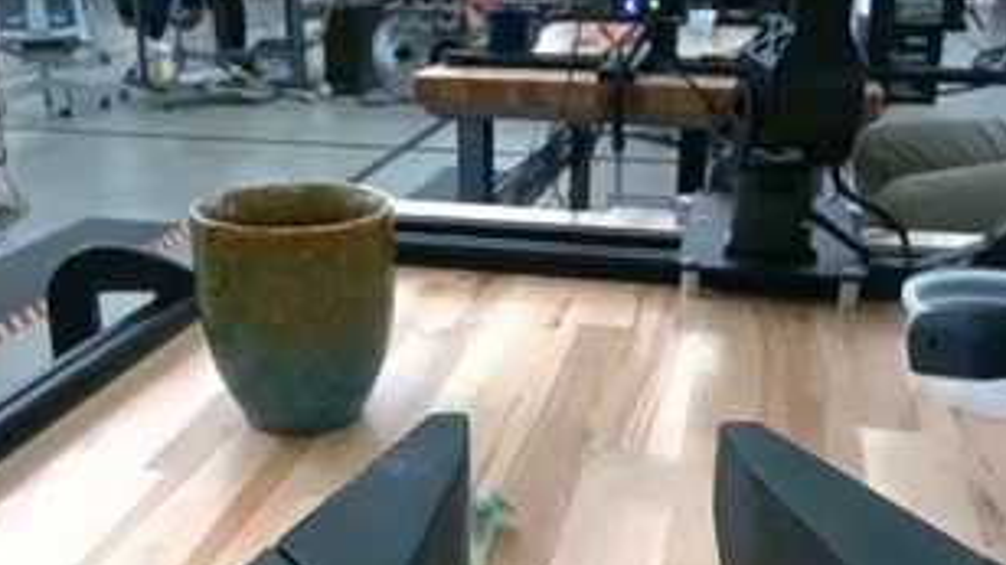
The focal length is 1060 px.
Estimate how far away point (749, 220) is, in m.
0.748
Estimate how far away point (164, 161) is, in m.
4.519
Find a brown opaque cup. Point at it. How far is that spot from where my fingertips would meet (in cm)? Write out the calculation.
Where the fingertips would meet: at (609, 478), depth ≈ 11.0 cm
Brown opaque cup: at (289, 236), depth ≈ 49.4 cm
Ahead = object depth − fingertip depth = 49.4 − 11.0 = 38.4 cm
Right of the fingertips ≈ -11.3 cm
Down from the fingertips ≈ -4.5 cm
Total distance = √(ahead² + right² + down²) = √(38.4² + (-11.3)² + (-4.5)²) = 40.3 cm
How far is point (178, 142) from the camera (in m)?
4.854
